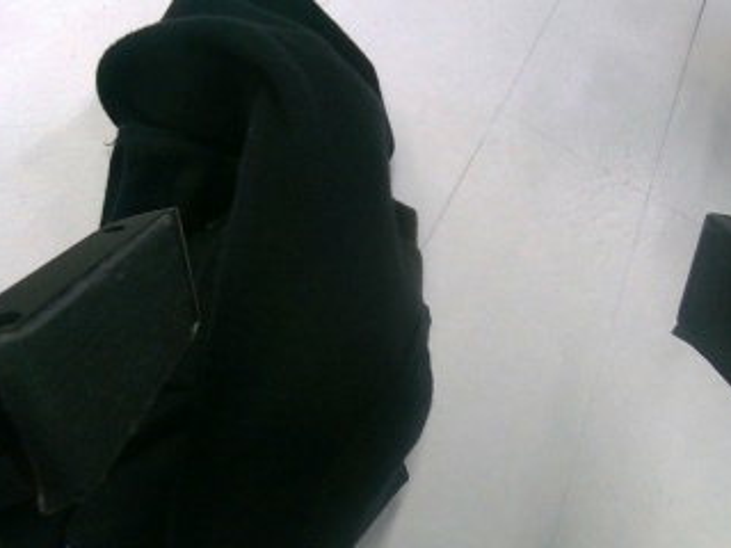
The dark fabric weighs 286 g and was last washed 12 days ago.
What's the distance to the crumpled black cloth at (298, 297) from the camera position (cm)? 12.0 cm.
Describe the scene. A dark, crumpled piece of fabric lies on a pale surface marked with thin lines. Two dark gripper fingers reach in from the left and right edges, with the left one over the fabric.
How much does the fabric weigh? The fabric weighs 286 g.
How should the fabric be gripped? Pinch a raised fold gently
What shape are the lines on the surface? Thin and mostly straight
